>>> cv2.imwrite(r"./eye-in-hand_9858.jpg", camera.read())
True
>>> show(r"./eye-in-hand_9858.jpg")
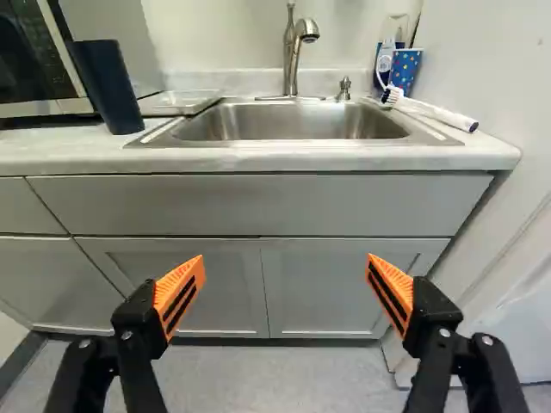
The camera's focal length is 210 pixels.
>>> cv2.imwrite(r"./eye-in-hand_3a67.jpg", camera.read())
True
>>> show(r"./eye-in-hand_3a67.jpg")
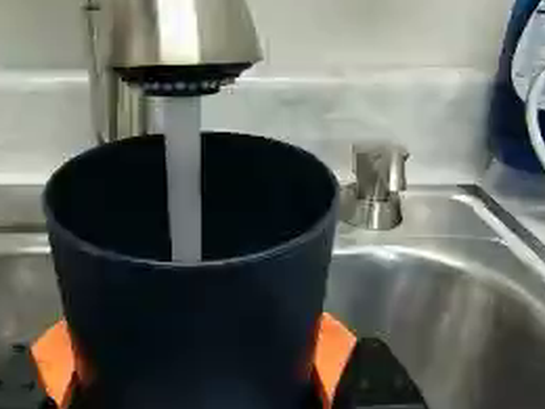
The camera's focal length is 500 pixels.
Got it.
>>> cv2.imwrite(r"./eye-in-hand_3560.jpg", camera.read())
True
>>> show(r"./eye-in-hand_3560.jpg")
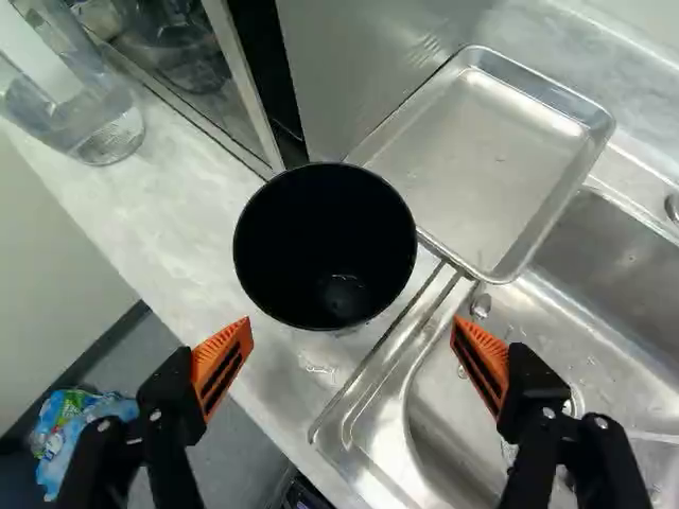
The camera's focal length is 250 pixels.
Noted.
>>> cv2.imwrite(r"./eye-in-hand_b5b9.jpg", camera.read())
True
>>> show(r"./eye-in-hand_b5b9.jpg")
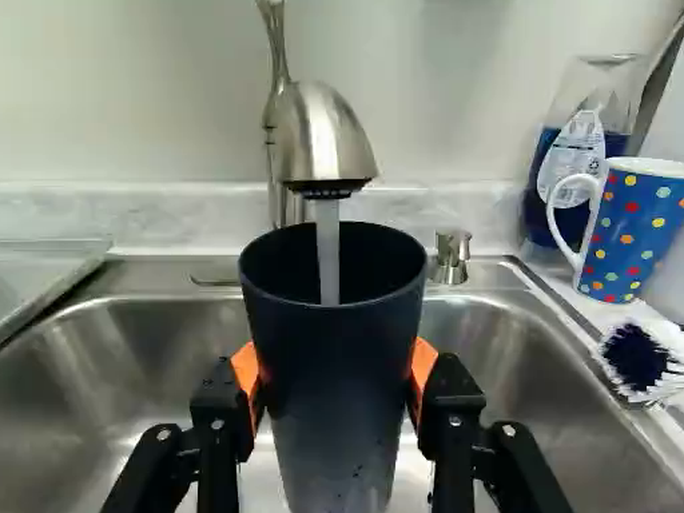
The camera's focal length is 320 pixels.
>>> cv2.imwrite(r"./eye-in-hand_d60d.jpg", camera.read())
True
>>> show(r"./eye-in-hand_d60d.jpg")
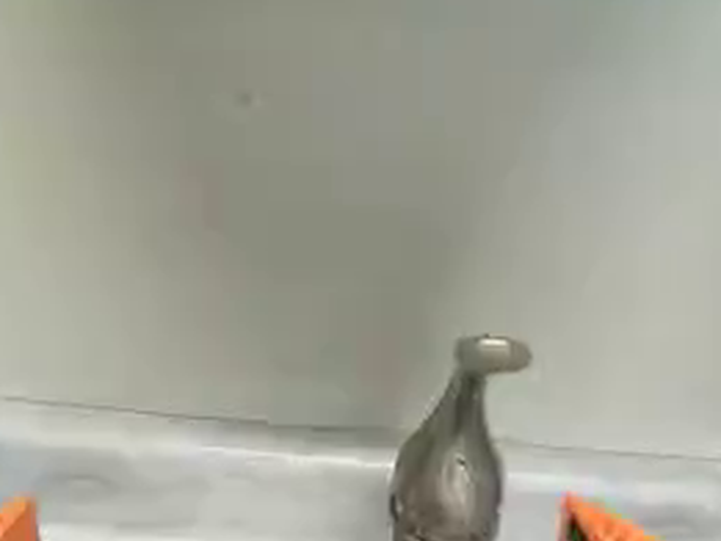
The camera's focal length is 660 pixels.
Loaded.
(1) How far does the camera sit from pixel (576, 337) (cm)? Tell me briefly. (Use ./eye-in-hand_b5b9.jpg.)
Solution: About 30.2 centimeters.
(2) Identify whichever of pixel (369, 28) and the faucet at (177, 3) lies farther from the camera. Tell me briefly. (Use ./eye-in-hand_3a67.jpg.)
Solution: Pixel (369, 28) sits farther back.
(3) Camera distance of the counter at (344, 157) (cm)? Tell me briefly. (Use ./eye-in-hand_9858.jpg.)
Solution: Its depth is about 35.9 centimeters.
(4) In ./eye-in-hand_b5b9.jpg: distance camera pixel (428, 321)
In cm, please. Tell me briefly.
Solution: Close to 37.3 centimeters.
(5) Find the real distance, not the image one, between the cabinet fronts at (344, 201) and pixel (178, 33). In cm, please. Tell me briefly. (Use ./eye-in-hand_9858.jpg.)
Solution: Around 87.1 centimeters, point to point.
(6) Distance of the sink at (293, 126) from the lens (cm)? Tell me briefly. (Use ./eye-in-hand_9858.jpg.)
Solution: It's 75.9 centimeters away.
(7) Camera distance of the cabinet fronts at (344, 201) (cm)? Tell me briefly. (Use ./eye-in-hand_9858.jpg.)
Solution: I'd say 39.9 centimeters.
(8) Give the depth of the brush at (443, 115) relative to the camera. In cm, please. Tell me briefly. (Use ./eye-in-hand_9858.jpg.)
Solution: Its depth is about 47.0 centimeters.
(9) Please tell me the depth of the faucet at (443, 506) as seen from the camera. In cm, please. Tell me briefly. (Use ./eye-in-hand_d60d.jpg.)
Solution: It's 26.4 centimeters away.
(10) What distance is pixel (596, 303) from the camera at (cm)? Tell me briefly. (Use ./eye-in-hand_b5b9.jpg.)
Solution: It's about 35.7 centimeters away.
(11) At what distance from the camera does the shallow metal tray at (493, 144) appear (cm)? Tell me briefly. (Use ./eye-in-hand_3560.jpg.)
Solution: Approximately 34.5 centimeters.
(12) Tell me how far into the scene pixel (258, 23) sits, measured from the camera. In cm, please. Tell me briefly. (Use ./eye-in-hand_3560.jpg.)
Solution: Somewhere near 13.4 centimeters.
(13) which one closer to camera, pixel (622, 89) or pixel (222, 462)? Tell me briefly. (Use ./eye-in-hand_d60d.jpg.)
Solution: The closer one is pixel (622, 89).
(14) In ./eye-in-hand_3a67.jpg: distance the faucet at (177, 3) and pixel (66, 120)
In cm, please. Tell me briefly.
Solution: 32.7 centimeters or so.
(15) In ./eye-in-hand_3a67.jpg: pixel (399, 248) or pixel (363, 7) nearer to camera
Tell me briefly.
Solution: Closer: pixel (399, 248)
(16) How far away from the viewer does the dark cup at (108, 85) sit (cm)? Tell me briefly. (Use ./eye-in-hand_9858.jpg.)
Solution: Depth: 39.8 centimeters.
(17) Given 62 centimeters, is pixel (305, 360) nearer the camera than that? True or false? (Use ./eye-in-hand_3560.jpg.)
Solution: True
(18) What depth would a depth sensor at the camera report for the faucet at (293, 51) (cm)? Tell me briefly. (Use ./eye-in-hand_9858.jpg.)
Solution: It's roughly 62.8 centimeters from the lens.
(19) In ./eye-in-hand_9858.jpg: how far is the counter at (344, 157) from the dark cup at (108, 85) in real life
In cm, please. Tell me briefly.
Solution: About 48.0 centimeters, straight-line.
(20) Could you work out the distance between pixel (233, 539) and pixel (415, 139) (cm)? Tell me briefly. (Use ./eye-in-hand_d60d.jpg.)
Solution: Roughly 28.6 centimeters.
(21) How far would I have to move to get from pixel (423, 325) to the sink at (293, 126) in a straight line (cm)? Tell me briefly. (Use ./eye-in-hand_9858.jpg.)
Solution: Somewhere around 75.8 centimeters.
